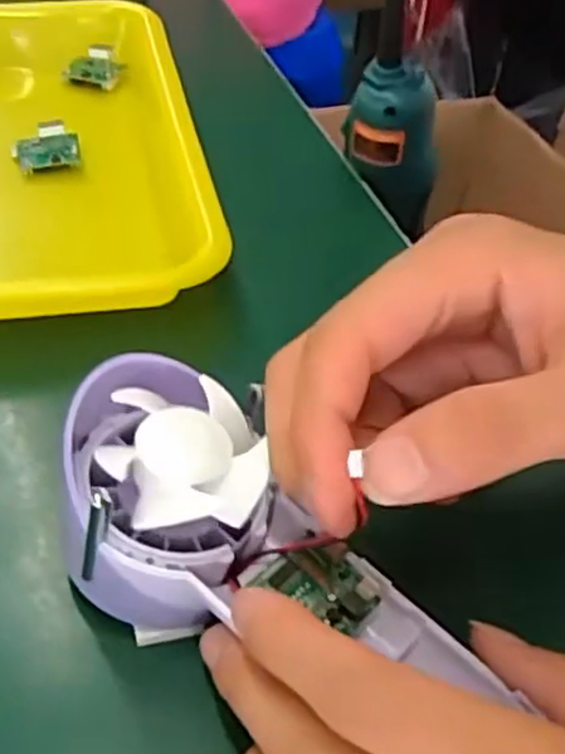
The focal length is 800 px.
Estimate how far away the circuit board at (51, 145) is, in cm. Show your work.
Endpoints: (12, 150), (81, 150)
Real span ≈ 3.3 cm
Apparent span = 81 − 12 = 69 px
Distance from the camera = focal length × real span ÷ apparent span = 800 × 3.3 ÷ 69 = 38.3 cm
